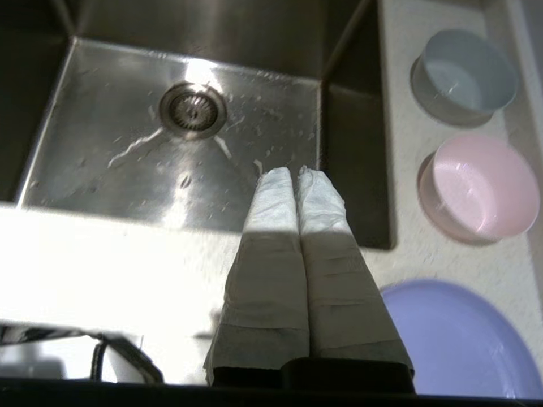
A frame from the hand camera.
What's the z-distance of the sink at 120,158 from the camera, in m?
0.613 m.
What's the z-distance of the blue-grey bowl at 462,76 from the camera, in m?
0.487 m.
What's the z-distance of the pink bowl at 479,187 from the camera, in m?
0.429 m.
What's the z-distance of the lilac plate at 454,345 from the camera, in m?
0.356 m.
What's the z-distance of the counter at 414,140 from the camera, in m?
0.442 m.
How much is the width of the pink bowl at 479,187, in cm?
13.1 cm.
